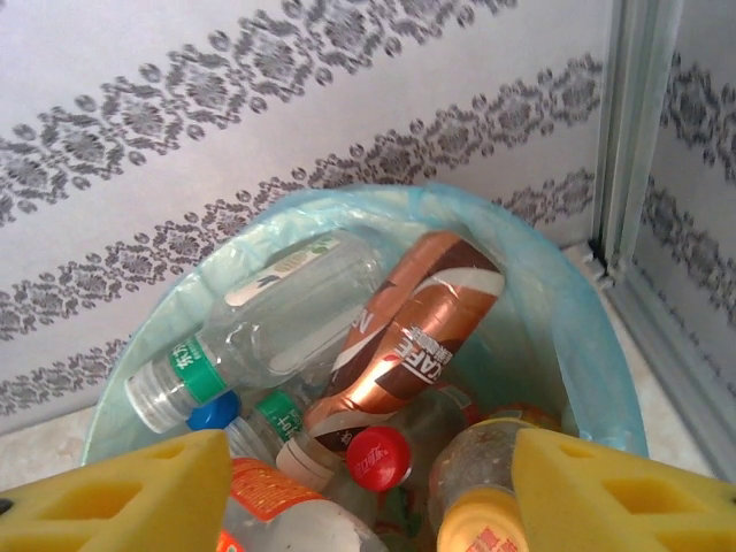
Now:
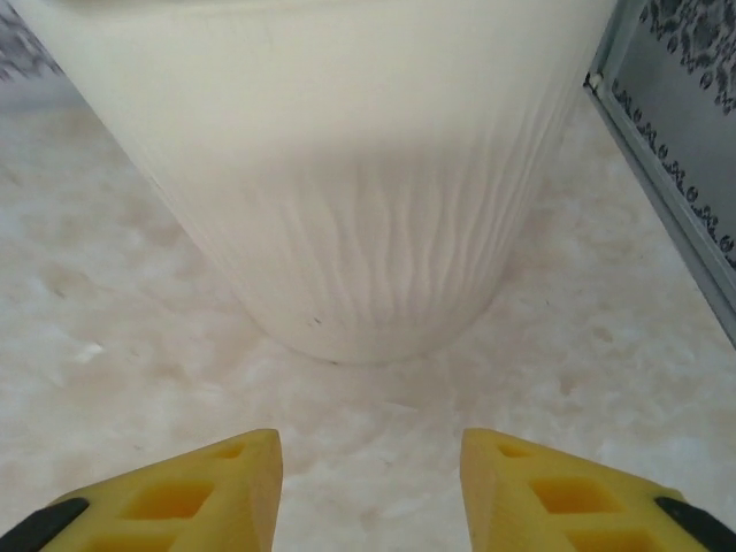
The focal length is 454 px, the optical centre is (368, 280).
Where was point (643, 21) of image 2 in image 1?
[644, 223]
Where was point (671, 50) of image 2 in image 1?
[676, 259]
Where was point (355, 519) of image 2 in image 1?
out of view
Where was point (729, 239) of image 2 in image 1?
out of view
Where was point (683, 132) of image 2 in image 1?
[708, 334]
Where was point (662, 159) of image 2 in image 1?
[696, 347]
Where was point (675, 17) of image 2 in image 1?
[672, 235]
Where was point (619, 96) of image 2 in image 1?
[640, 271]
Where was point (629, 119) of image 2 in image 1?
[656, 296]
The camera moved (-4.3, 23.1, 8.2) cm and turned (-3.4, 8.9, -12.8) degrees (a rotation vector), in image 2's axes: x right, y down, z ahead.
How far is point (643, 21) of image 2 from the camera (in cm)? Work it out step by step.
Match in image 1: (644, 223)
Lens distortion: small
Without the rotation = (644, 223) rotated by (3.4, -8.9, 12.8) degrees = (565, 252)
Parallax in y = 252 - 21 = 231 px
Pixels from centre = 252 - 280 = -28 px
Depth = (focal length * move down - pixels from centre * move ahead) / parallax = (454 * 23.1 - (-28) * 8.2) / 231 = (10487.4 - (-229.6)) / 231 = 10717 / 231 = 46.4 cm
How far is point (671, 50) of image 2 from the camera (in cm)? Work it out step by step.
Match in image 1: (676, 259)
Lens distortion: small
Without the rotation = (676, 259) rotated by (3.4, -8.9, 12.8) degrees = (583, 291)
Parallax in y = 291 - 50 = 241 px
Pixels from centre = 291 - 280 = 11 px
Depth = (focal length * move down - pixels from centre * move ahead) / parallax = (454 * 23.1 - 11 * 8.2) / 241 = (10487.4 - 90.2) / 241 = 10397.2 / 241 = 43.1 cm
